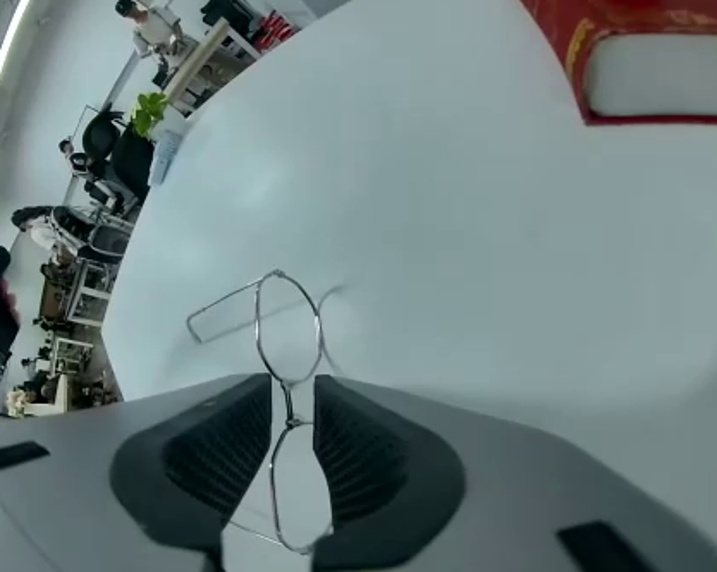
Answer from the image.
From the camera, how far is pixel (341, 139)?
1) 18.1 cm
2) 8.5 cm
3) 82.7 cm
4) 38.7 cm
1) 18.1 cm
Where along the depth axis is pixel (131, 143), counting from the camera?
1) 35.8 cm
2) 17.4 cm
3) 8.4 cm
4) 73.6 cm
4) 73.6 cm
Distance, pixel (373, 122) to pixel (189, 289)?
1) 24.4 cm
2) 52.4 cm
1) 24.4 cm
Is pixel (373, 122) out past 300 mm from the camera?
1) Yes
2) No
2) No
